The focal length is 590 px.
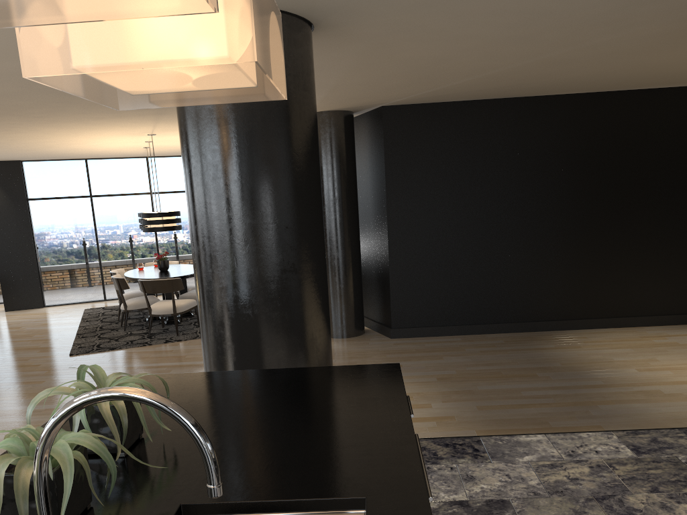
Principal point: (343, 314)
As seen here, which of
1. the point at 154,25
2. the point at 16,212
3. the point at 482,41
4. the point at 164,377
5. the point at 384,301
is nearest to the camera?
the point at 154,25

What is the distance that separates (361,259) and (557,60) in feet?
12.1

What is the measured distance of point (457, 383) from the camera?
5.44 meters

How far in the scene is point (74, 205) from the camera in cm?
1127

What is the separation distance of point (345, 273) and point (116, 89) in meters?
5.47

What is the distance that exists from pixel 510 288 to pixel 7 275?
29.9ft

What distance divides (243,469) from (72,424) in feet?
1.67

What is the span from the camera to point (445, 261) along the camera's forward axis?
708cm

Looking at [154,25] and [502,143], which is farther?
[502,143]

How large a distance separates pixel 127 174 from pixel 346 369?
10518mm

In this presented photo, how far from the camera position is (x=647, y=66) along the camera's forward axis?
17.6ft

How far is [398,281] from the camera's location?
7.15 meters

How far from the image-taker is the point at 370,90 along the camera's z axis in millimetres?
5738

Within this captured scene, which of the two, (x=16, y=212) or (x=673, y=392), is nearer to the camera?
(x=673, y=392)

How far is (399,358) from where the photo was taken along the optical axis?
20.9 feet

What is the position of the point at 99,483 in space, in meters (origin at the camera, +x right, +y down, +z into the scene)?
(-0.61, 0.42, 1.47)

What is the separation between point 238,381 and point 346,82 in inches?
151

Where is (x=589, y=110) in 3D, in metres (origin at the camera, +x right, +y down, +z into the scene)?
(2.78, -2.30, 6.70)

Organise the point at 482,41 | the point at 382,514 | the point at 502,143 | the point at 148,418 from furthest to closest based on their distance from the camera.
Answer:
1. the point at 502,143
2. the point at 482,41
3. the point at 148,418
4. the point at 382,514

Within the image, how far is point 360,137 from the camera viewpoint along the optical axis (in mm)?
7454

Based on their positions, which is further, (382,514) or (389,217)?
(389,217)

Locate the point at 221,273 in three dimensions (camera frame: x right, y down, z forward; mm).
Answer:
(-677, -227, 3273)

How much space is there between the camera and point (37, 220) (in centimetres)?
1111
